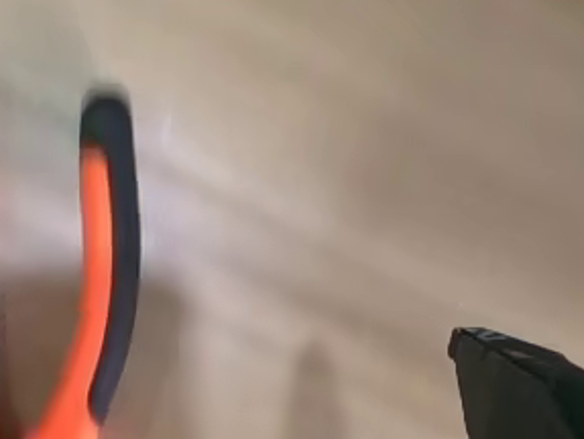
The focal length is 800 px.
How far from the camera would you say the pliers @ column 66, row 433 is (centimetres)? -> Close to 17.5 centimetres.
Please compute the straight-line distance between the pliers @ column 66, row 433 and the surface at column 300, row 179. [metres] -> roughly 0.088 metres
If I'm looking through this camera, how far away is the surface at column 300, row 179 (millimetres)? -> The camera is 214 millimetres from the surface at column 300, row 179.
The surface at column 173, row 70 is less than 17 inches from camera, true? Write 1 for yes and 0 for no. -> 1
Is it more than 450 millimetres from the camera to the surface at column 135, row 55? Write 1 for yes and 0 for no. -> 0
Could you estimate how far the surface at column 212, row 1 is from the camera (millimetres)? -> 213 millimetres, roughly.
